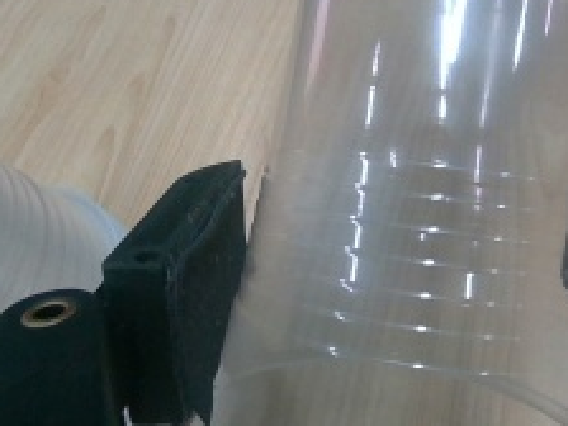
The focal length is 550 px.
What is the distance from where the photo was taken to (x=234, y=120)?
0.278 metres

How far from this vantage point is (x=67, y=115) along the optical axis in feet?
1.063

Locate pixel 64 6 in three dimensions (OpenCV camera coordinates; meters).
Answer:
(-0.146, -0.140, 0.385)

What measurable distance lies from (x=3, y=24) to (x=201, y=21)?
0.524ft

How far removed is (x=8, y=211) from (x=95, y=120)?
0.682ft

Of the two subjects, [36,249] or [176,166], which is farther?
[176,166]

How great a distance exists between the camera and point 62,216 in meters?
0.134

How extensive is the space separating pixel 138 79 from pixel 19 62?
0.100 m

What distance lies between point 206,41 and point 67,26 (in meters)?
0.114

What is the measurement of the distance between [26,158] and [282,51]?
0.494 ft

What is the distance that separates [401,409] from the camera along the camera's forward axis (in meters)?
0.184

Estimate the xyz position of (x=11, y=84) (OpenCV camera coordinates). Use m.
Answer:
(-0.165, -0.079, 0.357)

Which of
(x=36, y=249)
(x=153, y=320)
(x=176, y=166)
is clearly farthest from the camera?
(x=176, y=166)

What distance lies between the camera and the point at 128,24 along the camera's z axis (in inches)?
13.83

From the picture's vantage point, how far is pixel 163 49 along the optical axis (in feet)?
1.068

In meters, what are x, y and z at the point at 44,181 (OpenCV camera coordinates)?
(-0.122, -0.017, 0.303)

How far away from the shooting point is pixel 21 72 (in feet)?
1.186

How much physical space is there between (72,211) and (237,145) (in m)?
0.135

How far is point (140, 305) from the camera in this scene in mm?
75

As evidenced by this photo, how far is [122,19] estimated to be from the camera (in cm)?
35.5

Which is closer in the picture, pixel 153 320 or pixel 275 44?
pixel 153 320

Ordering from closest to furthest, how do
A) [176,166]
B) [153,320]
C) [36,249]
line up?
[153,320]
[36,249]
[176,166]
